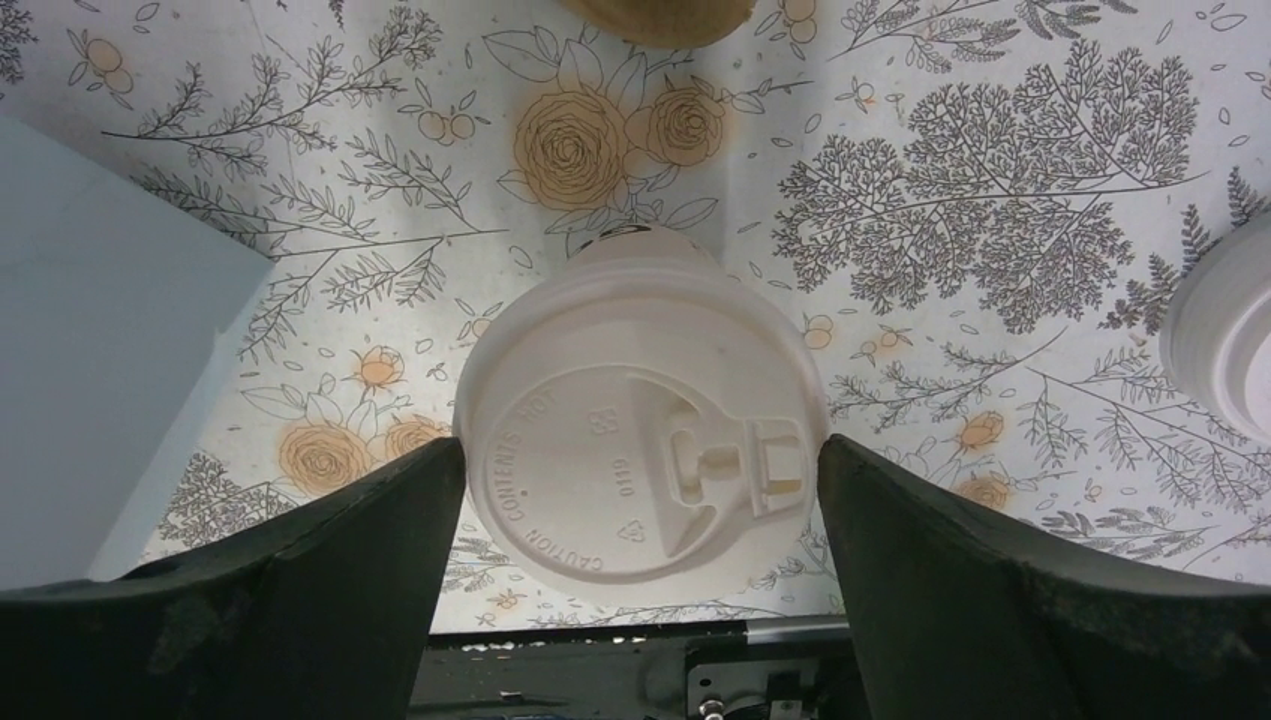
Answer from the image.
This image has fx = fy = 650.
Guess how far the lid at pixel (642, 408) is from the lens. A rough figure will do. 0.13 m, roughly.
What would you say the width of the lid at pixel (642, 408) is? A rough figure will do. I'd estimate 0.08 m.
